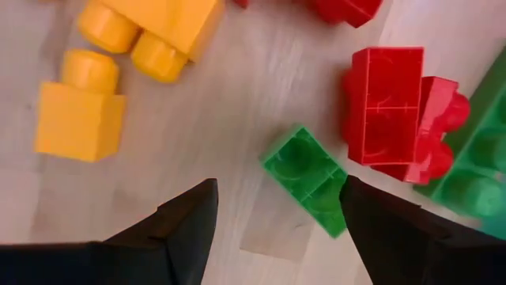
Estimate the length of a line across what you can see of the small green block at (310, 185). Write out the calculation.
Physical span ≈ 3.2 cm
Opposite edges: (296, 200), (337, 161)
Apparent span = √((337 - 296)² + (200 - 161)²) = 57 px
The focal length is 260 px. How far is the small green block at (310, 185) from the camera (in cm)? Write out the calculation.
Depth = focal length × physical span / apparent span = 260 × 3.2 / 57 = 14.6 cm
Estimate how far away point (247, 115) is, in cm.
17.4
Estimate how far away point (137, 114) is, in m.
0.168
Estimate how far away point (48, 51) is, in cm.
15.7
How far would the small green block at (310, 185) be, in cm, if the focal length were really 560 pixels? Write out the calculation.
Depth = focal length × physical span / apparent span = 560 × 3.2 / 57 = 31.4 cm
